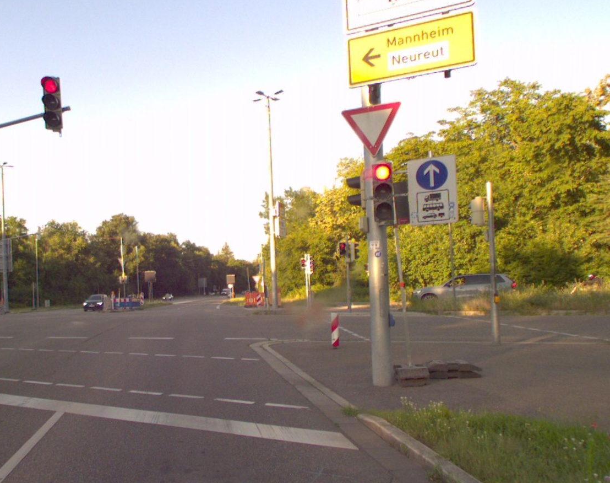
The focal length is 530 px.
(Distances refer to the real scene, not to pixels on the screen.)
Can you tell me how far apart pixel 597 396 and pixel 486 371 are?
6.28 ft

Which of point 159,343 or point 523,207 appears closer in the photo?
point 159,343

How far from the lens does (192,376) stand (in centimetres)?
871

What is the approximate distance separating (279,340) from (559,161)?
45.3 m

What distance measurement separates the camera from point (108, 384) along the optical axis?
7822 mm

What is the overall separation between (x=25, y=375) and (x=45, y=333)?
9.71m

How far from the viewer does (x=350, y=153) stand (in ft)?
27.3

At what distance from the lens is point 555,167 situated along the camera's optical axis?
50.7 metres

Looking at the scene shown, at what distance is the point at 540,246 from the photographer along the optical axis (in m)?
43.6

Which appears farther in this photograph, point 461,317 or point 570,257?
point 570,257

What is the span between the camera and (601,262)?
42.2m

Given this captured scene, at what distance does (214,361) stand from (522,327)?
978 centimetres

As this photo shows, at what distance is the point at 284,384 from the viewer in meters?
8.11

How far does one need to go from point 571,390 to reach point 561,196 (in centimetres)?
4781

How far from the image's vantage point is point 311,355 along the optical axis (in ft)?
37.1

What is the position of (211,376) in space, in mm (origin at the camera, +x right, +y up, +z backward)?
(-1590, -2221, -8615)

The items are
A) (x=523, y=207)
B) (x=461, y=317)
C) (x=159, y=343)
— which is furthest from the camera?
(x=523, y=207)

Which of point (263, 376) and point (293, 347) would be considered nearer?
point (263, 376)

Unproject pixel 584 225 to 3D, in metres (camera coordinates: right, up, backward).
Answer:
(18.63, 0.86, -43.27)

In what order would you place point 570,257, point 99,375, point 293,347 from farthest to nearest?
point 570,257 > point 293,347 > point 99,375

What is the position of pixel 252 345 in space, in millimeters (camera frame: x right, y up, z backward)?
(-1379, -2580, -13314)

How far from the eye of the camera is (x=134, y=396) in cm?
698

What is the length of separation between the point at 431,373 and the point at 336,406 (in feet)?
7.62
